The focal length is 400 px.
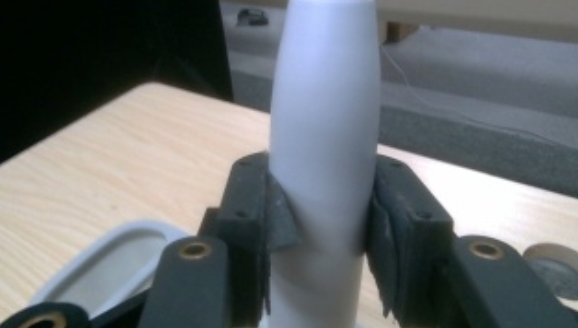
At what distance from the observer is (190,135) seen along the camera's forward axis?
47.5 centimetres

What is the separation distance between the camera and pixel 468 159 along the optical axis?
139.6 centimetres

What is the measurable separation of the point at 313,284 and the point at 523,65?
2.10 metres

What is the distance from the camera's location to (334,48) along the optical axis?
0.261ft

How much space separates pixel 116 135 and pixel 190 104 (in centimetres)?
10.2

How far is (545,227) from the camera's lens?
1.061 feet

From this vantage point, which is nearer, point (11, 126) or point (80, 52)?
point (11, 126)

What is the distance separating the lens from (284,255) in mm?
93

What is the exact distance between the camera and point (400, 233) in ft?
0.25

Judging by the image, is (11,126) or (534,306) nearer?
(534,306)

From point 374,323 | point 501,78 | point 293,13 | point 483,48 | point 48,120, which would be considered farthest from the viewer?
point 483,48

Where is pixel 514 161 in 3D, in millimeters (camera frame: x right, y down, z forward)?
(761, -10, 1364)

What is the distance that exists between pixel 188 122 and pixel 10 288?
0.26 m

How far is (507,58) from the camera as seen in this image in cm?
190.5

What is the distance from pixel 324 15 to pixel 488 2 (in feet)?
4.90

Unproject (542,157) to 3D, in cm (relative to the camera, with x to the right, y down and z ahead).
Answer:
(85.6, -2.2, 136.8)

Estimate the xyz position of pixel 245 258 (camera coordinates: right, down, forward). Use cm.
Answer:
(-0.8, 1.7, 7.3)

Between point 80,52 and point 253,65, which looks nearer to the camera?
point 80,52

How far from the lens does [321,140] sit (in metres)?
0.08

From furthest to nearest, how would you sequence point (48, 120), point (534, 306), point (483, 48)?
point (483, 48)
point (48, 120)
point (534, 306)

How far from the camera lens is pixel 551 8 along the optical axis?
1247 millimetres

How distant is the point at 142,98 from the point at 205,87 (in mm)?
916

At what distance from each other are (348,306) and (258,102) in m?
1.79
